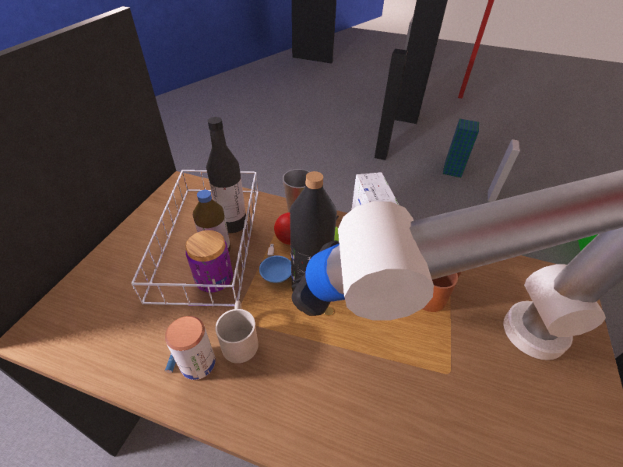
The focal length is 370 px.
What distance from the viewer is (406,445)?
0.62m

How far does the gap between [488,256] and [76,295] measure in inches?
32.83

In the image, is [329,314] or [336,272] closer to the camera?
[336,272]

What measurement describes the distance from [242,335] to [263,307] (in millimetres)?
81

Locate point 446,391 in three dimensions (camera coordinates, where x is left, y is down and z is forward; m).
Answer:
(-0.252, 0.296, 0.684)

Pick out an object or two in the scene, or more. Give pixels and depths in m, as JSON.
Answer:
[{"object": "mug", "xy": [237, 331], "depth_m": 0.757}, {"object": "bottle", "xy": [310, 223], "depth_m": 0.651}, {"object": "jar", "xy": [209, 260], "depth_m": 0.754}, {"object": "bowl", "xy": [276, 269], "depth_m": 0.875}]

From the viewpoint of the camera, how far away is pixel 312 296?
20.49 inches

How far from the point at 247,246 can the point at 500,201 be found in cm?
62.9

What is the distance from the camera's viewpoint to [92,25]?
77.0 cm

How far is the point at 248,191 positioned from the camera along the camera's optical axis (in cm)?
108.1

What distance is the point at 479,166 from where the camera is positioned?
2.53 m

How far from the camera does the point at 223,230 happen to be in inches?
33.85

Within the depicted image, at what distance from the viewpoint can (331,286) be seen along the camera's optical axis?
465 millimetres

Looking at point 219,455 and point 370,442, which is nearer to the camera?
point 370,442

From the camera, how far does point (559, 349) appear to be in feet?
2.34

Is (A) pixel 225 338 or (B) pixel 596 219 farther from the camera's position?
(A) pixel 225 338

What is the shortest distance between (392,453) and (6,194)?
83.8 cm

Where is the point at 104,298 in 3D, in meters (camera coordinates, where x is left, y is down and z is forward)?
(0.458, 0.144, 0.811)
